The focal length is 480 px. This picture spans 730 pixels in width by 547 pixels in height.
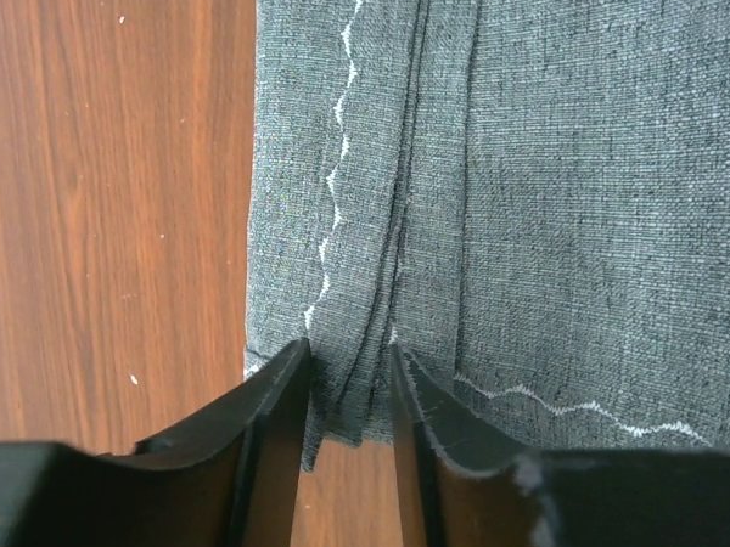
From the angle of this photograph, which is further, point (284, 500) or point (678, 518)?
point (284, 500)

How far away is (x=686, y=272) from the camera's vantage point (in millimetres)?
115

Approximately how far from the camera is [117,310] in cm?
27.1

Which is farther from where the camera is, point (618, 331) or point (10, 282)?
point (10, 282)

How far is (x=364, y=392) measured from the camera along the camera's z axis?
0.494 feet

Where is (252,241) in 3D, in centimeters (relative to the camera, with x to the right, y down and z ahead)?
(-3.9, -1.1, 16.5)

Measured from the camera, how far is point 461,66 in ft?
0.464

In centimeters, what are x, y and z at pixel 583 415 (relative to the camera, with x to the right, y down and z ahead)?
(5.9, 3.8, 12.6)

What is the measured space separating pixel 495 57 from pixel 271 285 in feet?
0.328

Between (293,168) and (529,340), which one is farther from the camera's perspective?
(293,168)

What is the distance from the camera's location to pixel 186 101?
8.73 inches

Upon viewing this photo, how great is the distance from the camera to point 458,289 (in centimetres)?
14.4

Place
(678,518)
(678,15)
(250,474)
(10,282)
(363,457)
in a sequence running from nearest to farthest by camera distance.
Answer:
(678,518), (250,474), (678,15), (363,457), (10,282)

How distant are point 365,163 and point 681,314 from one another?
97mm

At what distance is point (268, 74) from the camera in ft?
0.524

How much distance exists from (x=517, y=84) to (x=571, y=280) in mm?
58

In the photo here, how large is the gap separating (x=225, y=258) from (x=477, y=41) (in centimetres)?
14.0

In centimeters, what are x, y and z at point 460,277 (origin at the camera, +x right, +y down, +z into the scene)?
(2.9, 0.1, 14.5)

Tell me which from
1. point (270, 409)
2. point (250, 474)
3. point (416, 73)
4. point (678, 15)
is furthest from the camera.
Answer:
point (416, 73)

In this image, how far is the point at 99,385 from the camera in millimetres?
290

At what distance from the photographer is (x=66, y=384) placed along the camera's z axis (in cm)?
31.1

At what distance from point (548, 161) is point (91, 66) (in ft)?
0.817

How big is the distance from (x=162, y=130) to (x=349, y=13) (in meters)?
0.126
